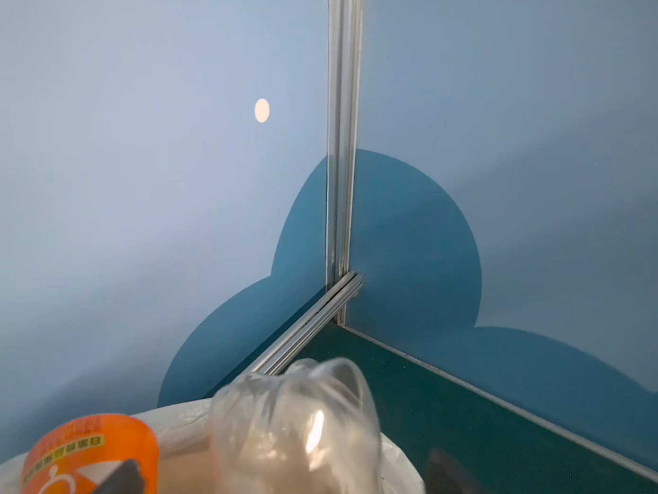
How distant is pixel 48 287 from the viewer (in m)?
0.223

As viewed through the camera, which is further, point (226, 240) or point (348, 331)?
point (348, 331)

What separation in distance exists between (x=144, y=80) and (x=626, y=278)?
534mm

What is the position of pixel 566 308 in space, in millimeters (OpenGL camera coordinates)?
(300, -77, -454)

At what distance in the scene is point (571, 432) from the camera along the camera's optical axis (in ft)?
1.615

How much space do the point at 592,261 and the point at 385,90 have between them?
32.1 centimetres

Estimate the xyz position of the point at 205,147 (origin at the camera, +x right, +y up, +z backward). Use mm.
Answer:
(-126, 93, -313)

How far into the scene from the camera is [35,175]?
19.8 centimetres

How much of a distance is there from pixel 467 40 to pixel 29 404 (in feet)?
1.851

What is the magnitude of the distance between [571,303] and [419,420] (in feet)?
0.814

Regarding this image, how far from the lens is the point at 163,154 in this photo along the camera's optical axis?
0.276 metres

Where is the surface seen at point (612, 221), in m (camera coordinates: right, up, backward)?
(0.305, 0.024, -0.400)

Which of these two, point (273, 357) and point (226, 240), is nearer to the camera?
point (226, 240)

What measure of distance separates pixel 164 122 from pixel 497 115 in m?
0.371

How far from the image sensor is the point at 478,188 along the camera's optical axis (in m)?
0.458

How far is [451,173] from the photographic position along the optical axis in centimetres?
46.7

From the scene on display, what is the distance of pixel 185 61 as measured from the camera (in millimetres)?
272

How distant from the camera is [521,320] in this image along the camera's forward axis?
0.491m

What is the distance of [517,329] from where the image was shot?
496 mm

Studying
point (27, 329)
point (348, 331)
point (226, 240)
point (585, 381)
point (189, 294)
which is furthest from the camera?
point (348, 331)

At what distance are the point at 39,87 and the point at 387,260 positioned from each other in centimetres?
49.2

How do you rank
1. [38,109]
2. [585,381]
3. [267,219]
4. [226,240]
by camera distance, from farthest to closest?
[585,381] > [267,219] > [226,240] > [38,109]
